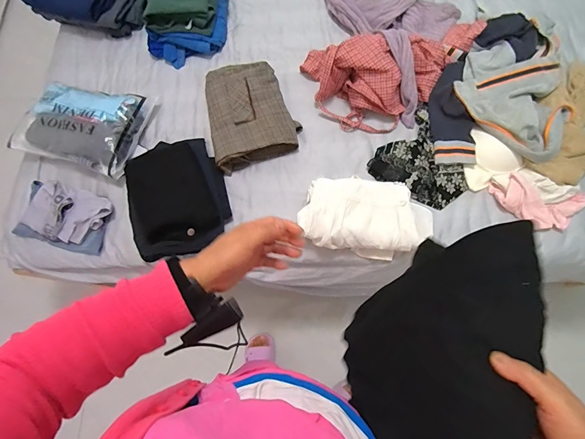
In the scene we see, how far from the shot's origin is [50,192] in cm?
83.3

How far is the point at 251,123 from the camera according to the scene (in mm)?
843

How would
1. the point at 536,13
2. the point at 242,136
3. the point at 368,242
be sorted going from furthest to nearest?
the point at 536,13, the point at 242,136, the point at 368,242

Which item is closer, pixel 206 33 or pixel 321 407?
pixel 321 407

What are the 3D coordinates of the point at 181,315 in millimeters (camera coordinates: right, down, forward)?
(-121, 105, 368)

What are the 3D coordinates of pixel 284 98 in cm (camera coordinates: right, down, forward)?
(-2.0, -33.4, 90.9)

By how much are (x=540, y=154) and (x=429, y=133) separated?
25.8 cm

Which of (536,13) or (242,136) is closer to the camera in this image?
(242,136)

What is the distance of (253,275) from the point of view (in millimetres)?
869

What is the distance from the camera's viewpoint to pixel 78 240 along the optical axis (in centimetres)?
82.4

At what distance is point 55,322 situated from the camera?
0.335 metres

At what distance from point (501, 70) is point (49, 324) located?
106.0 cm

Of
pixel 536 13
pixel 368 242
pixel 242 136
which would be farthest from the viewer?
pixel 536 13

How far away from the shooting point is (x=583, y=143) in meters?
0.795

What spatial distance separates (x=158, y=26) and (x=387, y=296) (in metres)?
0.967

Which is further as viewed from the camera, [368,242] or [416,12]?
[416,12]

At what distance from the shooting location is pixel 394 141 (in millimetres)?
865

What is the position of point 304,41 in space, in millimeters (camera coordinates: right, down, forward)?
(37, -546, 1005)

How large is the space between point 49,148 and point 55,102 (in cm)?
12.9

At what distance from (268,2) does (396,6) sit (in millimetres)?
399

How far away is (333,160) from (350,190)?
0.151 metres

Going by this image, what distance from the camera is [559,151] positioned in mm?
788

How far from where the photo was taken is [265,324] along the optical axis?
1.998 m
